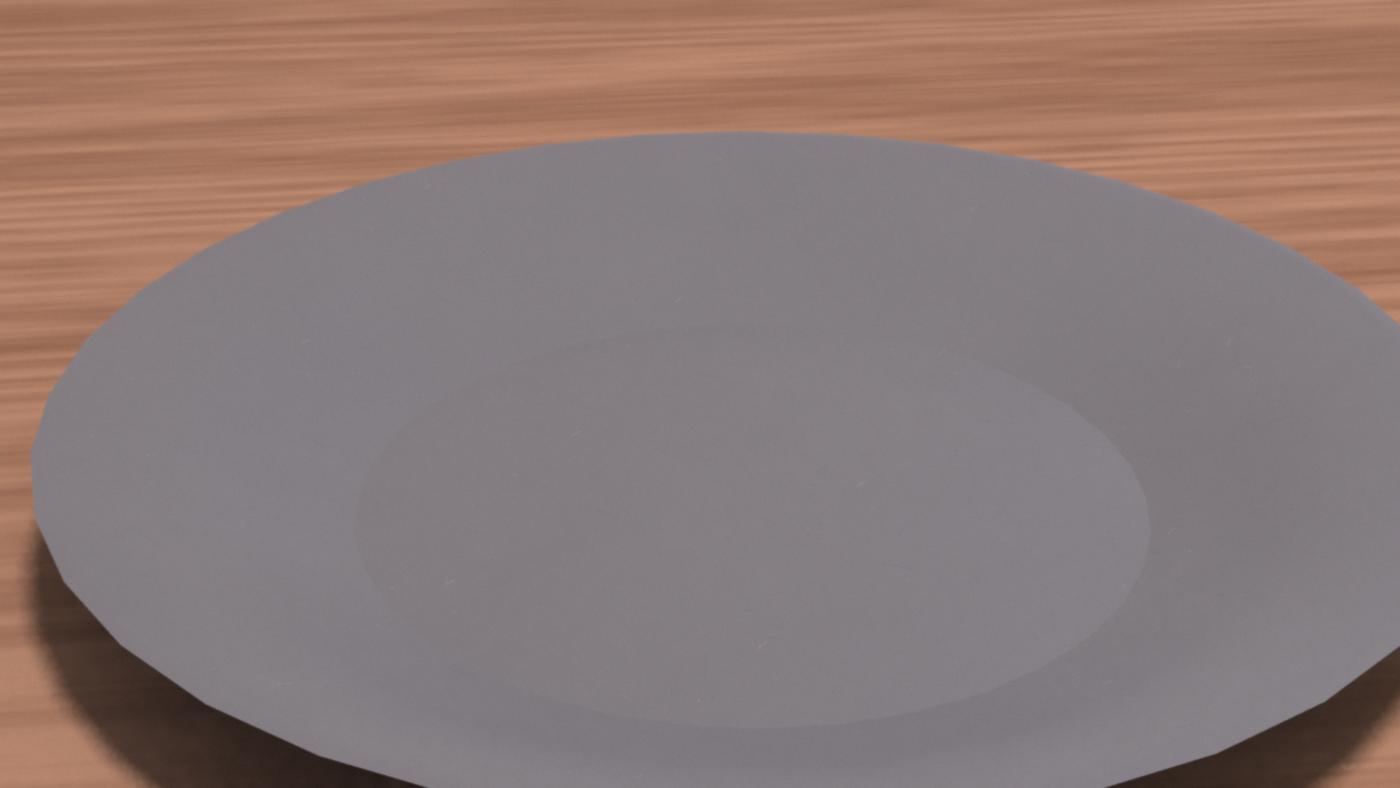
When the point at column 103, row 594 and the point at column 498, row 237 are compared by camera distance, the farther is the point at column 498, row 237.
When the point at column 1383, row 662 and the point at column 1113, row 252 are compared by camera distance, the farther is the point at column 1113, row 252.
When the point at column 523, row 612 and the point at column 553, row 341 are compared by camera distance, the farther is the point at column 553, row 341.
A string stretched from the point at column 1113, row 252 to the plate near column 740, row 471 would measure nine centimetres.
